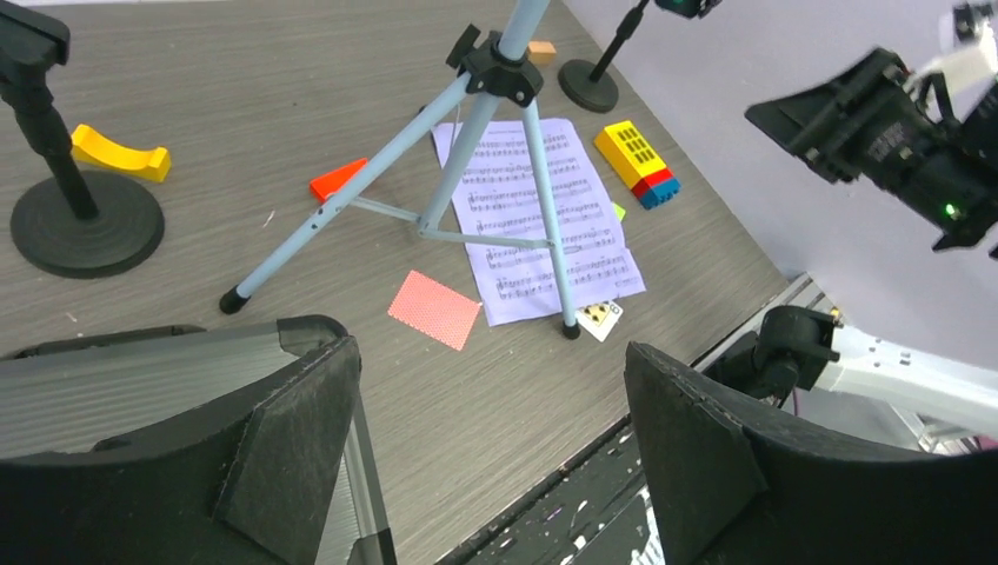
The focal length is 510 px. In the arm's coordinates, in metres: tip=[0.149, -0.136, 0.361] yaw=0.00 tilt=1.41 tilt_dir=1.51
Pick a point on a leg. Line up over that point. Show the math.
Leg: at (531, 118)
Spot straight below the gripper: (363, 481)
Offset right in the picture ≈ 0.077 m
Offset up in the picture ≈ 0.252 m
Picture right, in the arm's axes = (cos(yaw), sin(yaw)) = (cos(0.00), sin(0.00)) = (1.000, 0.000)
Picture up, in the arm's axes = (-sin(yaw), cos(yaw)) = (0.000, 1.000)
Move = offset right × picture right + offset up × picture up = 0.077 × (1.000, 0.000) + 0.252 × (0.000, 1.000) = (0.077, 0.252) m
Goal = tip + move = (0.149, -0.136) + (0.077, 0.252) = (0.226, 0.116) m
Length of the move = √(0.077² + 0.252²) = 0.264 m
Lined up before the move (within 0.02 m)? 0.264 ≥ 0.02, so no
